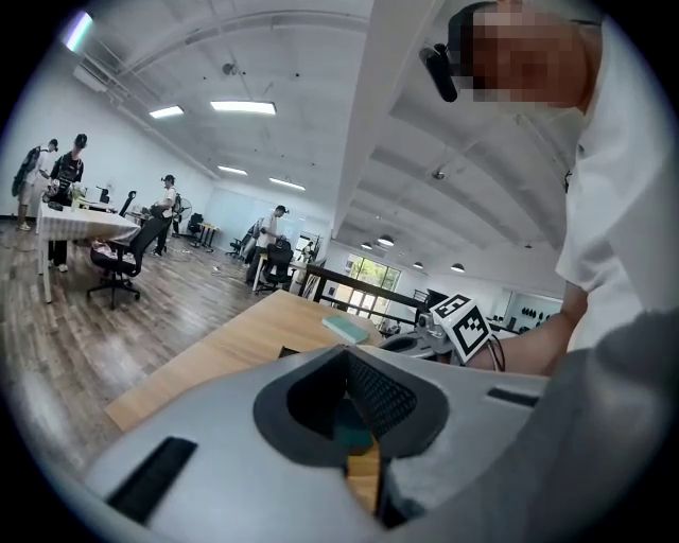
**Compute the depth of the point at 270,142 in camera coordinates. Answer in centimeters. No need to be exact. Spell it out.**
Three hundred fifty centimetres

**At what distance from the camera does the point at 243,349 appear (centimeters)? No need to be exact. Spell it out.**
Forty-five centimetres

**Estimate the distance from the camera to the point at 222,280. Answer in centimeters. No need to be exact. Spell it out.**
Two hundred seventy-one centimetres

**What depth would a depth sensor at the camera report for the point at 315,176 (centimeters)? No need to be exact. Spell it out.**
Four hundred ninety-one centimetres

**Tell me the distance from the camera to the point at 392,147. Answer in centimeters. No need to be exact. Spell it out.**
Two hundred eighty-three centimetres

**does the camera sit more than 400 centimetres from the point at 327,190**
Yes

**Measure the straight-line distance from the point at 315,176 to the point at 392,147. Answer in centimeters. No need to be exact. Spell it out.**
Two hundred eighty-eight centimetres

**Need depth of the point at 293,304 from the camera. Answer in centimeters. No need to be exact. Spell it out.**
One hundred two centimetres

